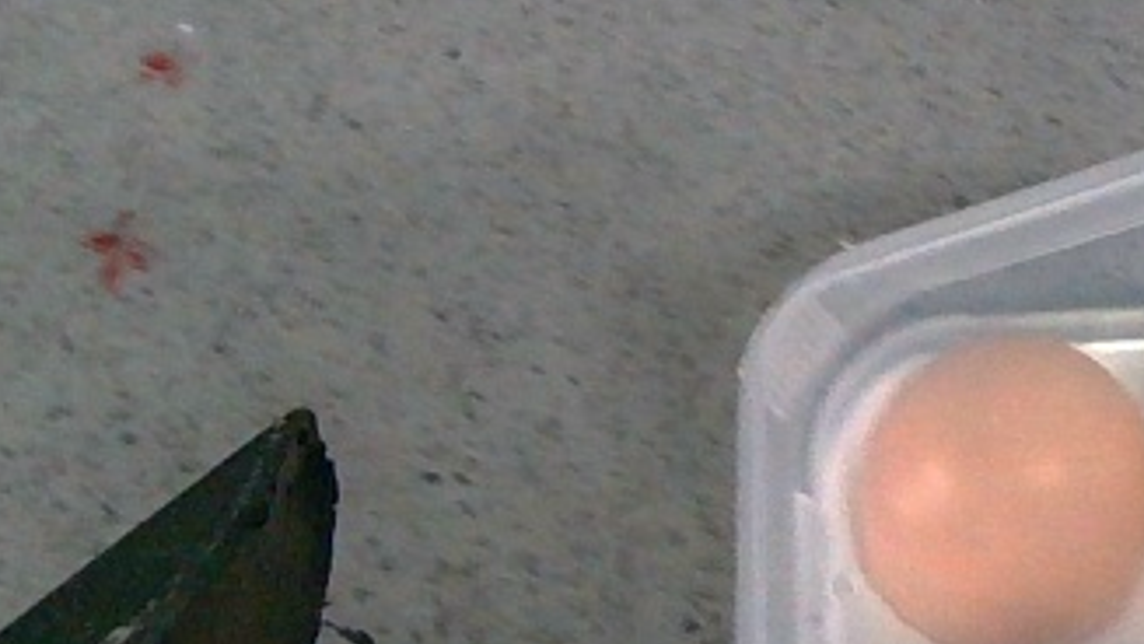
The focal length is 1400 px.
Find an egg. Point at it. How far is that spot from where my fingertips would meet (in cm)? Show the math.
Where the fingertips would meet: pixel (890, 466), depth ≈ 10.2 cm
Egg: pixel (1005, 502), depth ≈ 17.2 cm
Forward = object depth − fingertip depth = 17.2 − 10.2 = 7.0 cm
Right of the fingertips ≈ 2.0 cm
Down from the fingertips ≈ 1.9 cm
Straight-line distance = √(forward² + right² + down²) = √(7.0² + 2.0² + 1.9²) = 7.5 cm
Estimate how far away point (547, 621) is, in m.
0.226
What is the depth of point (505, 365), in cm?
25.4
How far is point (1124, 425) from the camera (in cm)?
17.6
